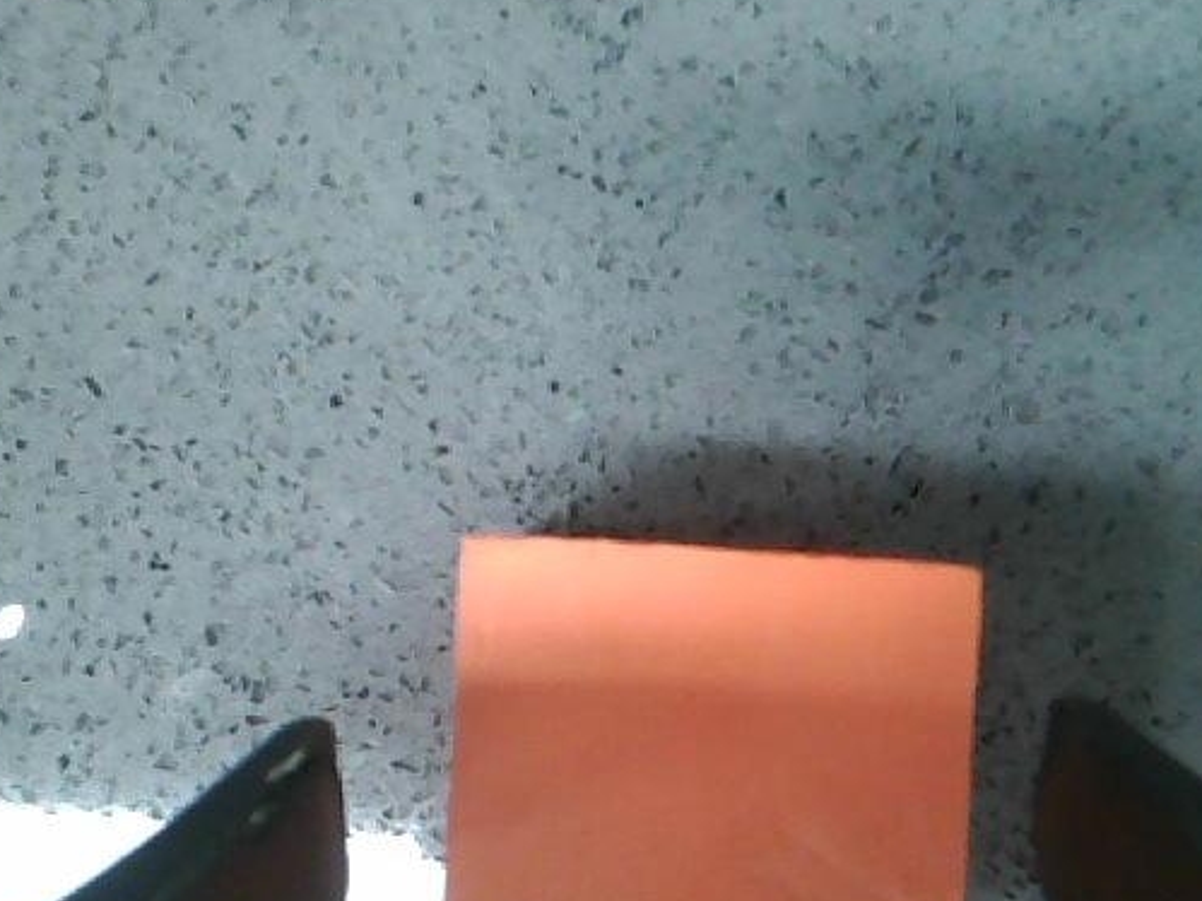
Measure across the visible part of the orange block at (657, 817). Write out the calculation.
Actual size: about 5.7 cm
Edge pixels: (454, 806), (966, 836)
Size in the image = sqrt((966 - 454)^2 + (836 - 806)^2) = 513 px
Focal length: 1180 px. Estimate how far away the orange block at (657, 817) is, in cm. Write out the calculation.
Distance from the camera = focal length * actual size / size in the image = 1180 * 5.7 / 513 = 13.1 cm
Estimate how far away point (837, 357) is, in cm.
19.8
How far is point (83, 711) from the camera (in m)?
0.187
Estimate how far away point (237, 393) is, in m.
0.193
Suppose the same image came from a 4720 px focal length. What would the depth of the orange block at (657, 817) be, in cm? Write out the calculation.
Distance from the camera = focal length * actual size / size in the image = 4720 * 5.7 / 513 = 52.4 cm
